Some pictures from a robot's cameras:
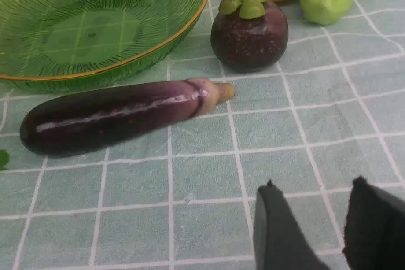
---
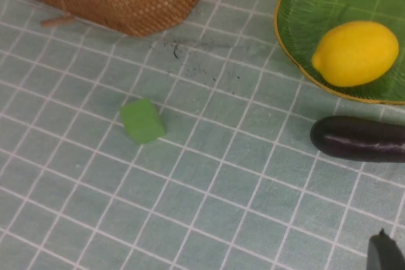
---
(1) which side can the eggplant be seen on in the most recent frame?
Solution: right
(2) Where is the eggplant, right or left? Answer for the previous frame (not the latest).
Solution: left
